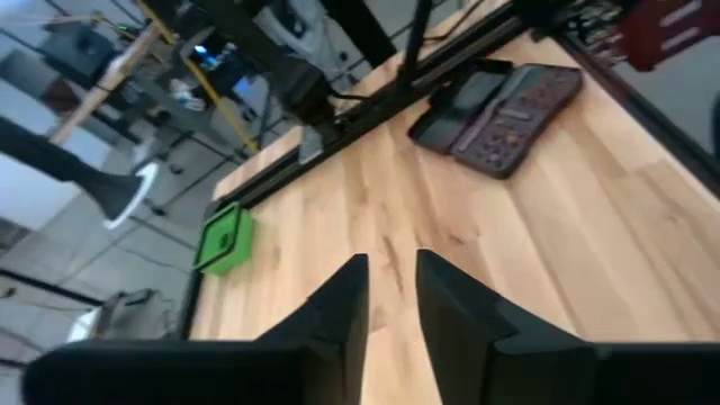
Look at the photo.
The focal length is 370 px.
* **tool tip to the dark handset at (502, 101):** 42.6 centimeters
